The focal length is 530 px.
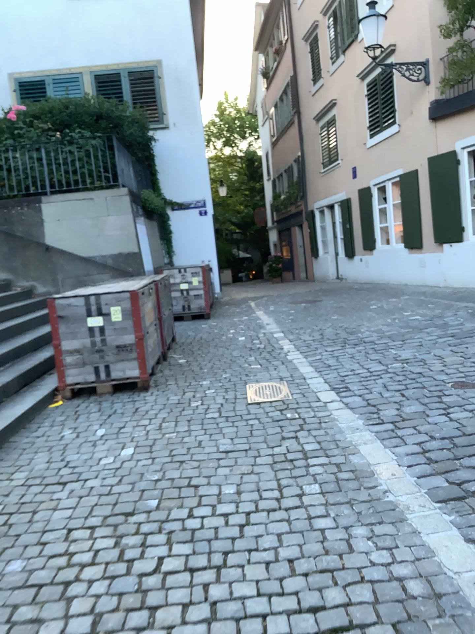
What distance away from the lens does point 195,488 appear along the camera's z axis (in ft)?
9.36

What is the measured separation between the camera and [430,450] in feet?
9.70

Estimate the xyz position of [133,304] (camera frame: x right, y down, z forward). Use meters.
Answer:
(-0.94, -0.05, 4.85)

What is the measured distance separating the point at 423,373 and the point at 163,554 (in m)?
2.85

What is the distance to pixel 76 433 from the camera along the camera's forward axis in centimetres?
387

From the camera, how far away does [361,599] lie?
6.17 feet

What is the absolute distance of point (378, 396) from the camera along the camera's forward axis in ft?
13.2

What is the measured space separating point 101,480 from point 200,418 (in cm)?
105

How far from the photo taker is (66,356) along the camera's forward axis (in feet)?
15.8

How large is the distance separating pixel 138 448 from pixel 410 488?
68.0 inches

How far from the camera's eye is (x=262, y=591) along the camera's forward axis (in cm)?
198

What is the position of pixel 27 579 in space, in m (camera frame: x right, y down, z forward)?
(-0.86, 1.11, 2.19)

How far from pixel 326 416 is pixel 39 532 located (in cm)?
203

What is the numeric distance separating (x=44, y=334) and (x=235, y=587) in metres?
3.50

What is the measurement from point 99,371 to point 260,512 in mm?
2692

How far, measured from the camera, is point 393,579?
77.5 inches

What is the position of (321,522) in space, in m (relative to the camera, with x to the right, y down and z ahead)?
(0.39, 0.96, 2.41)

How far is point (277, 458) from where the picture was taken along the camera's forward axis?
315cm
